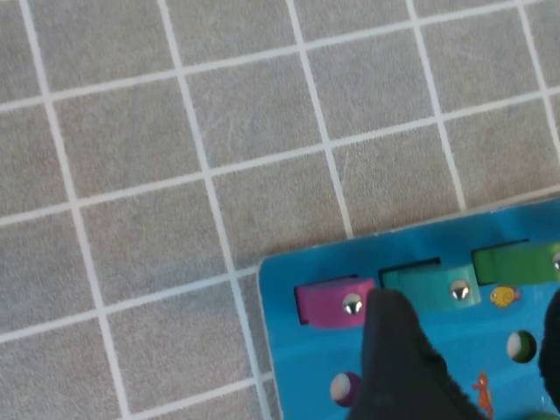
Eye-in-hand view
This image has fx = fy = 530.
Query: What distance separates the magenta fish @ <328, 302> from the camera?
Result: 0.172m
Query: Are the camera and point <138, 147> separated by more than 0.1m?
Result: yes
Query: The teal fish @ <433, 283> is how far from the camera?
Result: 0.179m
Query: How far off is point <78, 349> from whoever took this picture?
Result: 0.192m
